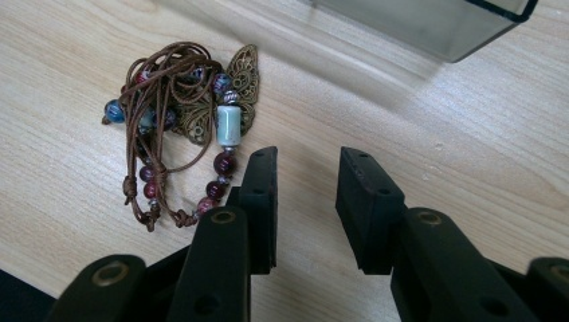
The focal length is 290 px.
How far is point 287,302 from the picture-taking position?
12.2 cm

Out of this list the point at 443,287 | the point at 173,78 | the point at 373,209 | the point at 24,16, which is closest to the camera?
the point at 443,287

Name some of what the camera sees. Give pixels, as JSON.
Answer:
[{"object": "beaded cord necklace", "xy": [183, 124]}]

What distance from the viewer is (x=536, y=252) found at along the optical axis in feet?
0.380

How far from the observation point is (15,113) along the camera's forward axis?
132 mm

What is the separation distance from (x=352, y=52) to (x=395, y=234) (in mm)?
81

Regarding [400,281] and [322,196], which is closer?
[400,281]

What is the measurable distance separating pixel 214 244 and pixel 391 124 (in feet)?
0.296

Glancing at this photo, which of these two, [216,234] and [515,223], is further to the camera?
[515,223]

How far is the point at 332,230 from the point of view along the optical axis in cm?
12.1

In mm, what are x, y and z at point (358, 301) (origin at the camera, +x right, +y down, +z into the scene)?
(31, 58, 120)

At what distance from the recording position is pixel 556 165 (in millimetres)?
116

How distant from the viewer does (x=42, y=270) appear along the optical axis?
12.9cm

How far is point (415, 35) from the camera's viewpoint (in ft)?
0.382

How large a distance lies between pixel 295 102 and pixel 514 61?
0.298 feet

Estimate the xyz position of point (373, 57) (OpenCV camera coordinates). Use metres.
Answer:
(0.038, -0.043, 0.122)

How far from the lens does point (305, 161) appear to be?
12.3 cm

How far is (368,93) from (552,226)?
0.090 metres
